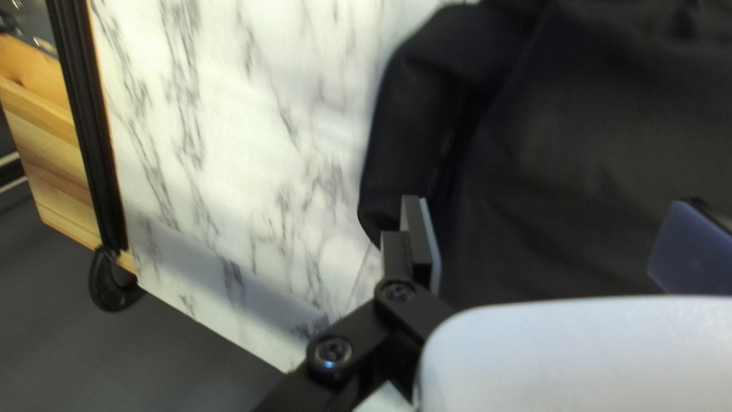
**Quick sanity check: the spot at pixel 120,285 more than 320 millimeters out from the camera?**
yes

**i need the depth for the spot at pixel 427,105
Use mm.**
~261 millimeters

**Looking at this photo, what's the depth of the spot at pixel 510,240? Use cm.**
~25 centimeters

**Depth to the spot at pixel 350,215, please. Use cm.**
~35 centimeters

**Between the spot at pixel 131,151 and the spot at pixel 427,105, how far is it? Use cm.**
~30 centimeters

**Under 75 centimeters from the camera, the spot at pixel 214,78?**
yes

